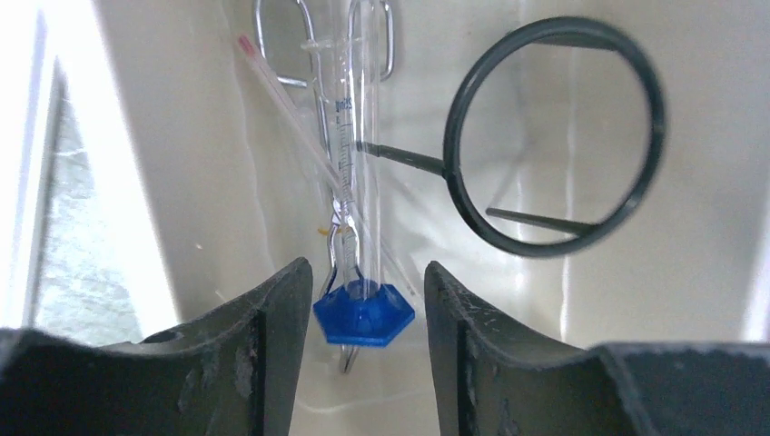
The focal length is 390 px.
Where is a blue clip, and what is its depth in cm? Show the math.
Pixel: (361, 322)
Edges: (325, 334), (402, 298)
Span in the image = sqrt((402 - 325)^2 + (334 - 298)^2) = 85 px
Real span: about 4.7 cm
Distance from the camera = focal length * real span / span in the image = 390 * 4.7 / 85 = 21.6 cm
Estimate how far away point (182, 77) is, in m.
0.14
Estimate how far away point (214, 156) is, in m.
0.16
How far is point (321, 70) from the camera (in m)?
0.22
